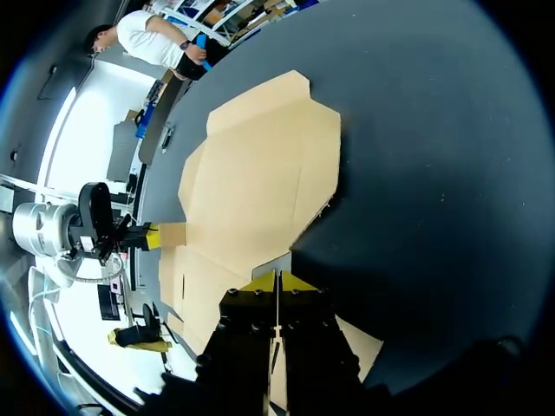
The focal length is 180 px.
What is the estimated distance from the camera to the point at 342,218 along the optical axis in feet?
0.382

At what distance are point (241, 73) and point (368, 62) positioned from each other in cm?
23.3

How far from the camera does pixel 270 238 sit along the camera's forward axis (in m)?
0.149

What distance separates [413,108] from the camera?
3.55 inches

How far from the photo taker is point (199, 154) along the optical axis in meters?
0.267

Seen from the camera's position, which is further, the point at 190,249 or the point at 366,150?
the point at 190,249

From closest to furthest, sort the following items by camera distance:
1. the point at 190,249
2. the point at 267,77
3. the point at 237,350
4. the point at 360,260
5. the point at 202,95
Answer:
the point at 237,350 → the point at 360,260 → the point at 267,77 → the point at 190,249 → the point at 202,95

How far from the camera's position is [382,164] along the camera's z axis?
104 millimetres

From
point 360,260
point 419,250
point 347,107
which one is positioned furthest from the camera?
point 347,107

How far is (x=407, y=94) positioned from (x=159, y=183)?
56.4cm

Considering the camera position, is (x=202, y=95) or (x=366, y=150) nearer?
(x=366, y=150)

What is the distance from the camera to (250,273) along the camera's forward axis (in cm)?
15.9

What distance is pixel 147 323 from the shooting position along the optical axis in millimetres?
1610

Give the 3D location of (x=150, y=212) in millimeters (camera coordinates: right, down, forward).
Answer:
(-399, 14, 464)

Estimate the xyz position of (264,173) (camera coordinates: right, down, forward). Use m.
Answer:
(-0.013, -0.031, 0.165)

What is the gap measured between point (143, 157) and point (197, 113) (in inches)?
55.50

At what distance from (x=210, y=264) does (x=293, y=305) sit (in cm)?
16.0

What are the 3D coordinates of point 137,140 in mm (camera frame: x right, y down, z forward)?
(-2219, -1053, 2071)

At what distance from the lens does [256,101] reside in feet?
0.641

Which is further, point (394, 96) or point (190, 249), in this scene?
point (190, 249)

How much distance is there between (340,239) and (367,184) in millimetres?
41

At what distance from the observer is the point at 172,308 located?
0.896 feet

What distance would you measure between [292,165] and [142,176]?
4.533 feet
